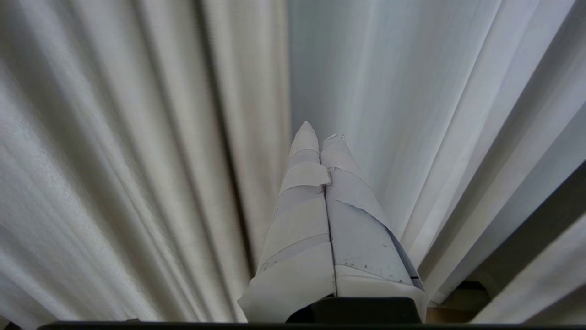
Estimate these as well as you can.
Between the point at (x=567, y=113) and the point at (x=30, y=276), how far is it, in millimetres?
It comes to 1090 mm.
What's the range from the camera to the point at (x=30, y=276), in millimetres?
The camera is 662 mm from the point at (x=30, y=276).
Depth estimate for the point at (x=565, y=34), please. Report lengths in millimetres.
Looks like 420 mm.
